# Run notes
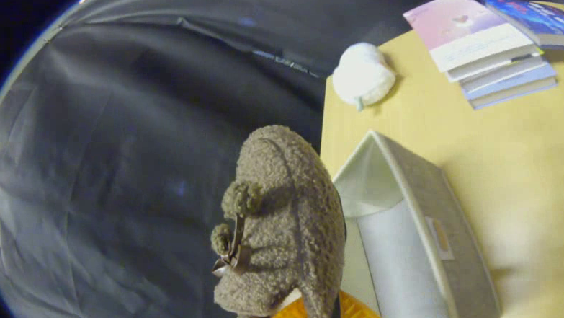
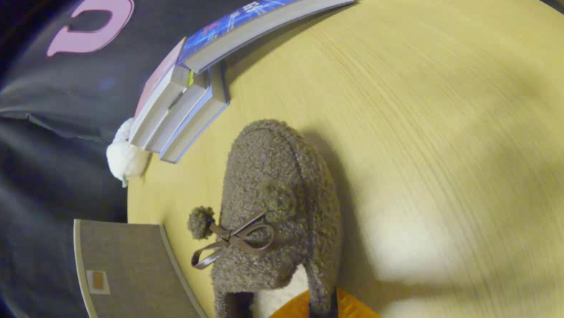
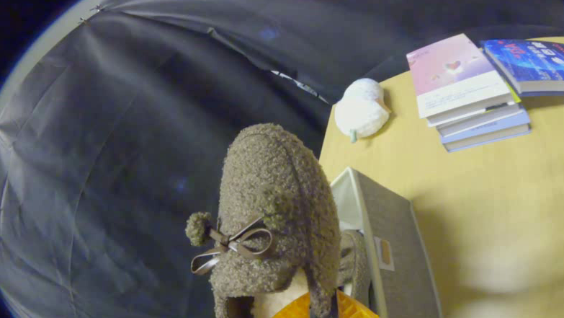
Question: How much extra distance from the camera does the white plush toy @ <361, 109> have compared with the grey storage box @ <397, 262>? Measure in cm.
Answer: 30.3 cm.

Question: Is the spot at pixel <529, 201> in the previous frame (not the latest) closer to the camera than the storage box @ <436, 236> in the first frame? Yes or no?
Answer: Yes.

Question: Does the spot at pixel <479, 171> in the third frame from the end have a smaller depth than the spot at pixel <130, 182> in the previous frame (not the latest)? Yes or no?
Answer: Yes.

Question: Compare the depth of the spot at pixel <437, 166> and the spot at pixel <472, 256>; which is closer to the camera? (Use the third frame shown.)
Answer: The spot at pixel <472, 256>.

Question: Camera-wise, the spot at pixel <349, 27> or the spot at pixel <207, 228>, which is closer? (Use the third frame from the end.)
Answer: The spot at pixel <207, 228>.

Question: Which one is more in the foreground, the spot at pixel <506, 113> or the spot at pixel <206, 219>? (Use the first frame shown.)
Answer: The spot at pixel <506, 113>.

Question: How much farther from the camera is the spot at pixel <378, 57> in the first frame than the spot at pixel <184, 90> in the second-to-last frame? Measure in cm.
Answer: 13.0 cm.

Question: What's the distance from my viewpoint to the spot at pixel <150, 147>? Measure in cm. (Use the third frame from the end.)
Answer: 52.5 cm.

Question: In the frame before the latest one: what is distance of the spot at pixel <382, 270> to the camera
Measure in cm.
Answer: 13.6 cm.

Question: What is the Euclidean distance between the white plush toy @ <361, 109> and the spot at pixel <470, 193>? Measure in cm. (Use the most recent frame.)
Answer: 31.8 cm.

